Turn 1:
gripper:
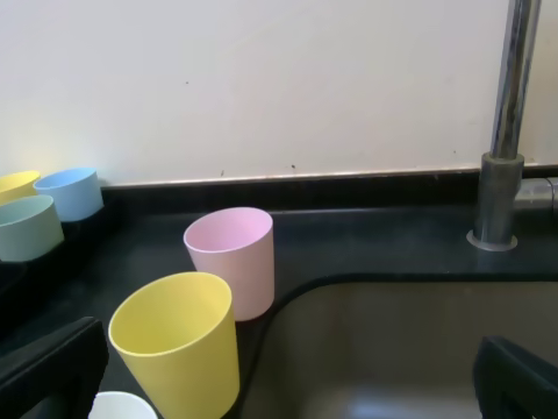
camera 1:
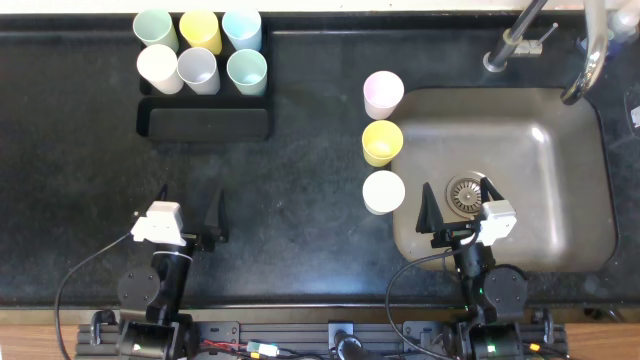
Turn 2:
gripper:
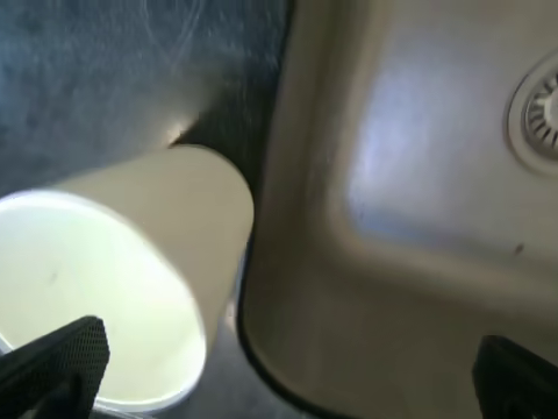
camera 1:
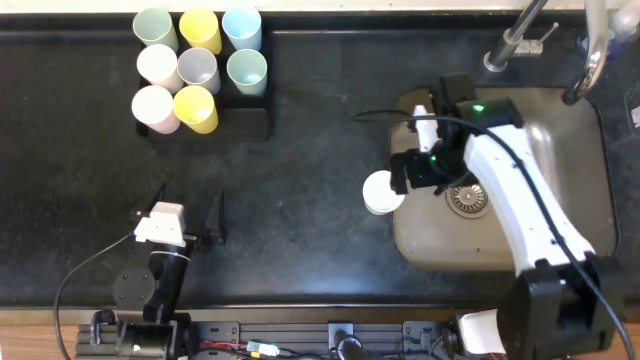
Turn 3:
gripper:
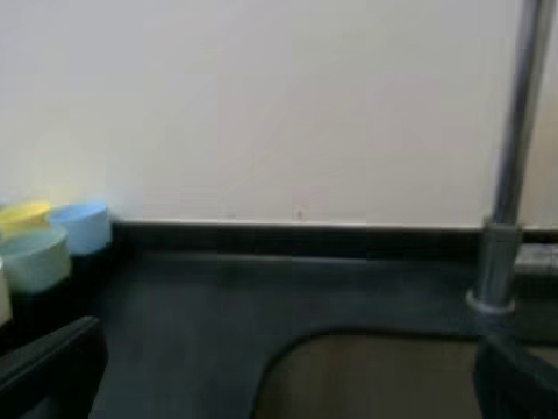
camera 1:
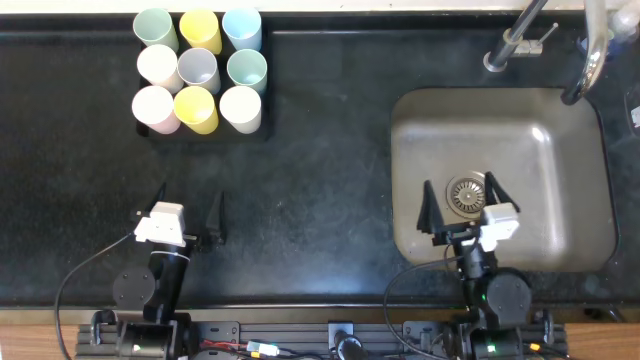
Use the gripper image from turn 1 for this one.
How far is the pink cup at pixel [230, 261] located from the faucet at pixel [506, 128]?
~27.9cm
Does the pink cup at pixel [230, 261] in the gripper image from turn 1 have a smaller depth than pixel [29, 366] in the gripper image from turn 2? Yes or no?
No
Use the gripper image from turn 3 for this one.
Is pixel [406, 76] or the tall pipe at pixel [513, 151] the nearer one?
The tall pipe at pixel [513, 151]
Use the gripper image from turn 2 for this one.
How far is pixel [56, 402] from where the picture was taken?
~8.0cm
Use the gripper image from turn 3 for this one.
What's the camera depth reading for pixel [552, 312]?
~36.7cm
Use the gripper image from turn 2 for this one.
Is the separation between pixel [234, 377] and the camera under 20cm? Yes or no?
No
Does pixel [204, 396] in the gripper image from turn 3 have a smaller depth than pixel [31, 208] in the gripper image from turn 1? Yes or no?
Yes
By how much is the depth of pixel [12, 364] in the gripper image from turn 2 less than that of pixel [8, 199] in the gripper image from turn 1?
41.7cm
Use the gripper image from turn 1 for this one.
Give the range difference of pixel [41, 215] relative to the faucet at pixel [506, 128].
~6.7cm
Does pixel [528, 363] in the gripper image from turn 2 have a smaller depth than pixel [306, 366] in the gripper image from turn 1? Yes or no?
Yes
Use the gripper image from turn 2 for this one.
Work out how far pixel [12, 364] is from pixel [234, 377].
~21.3cm
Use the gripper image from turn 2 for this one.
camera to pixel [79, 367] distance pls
~8.8cm
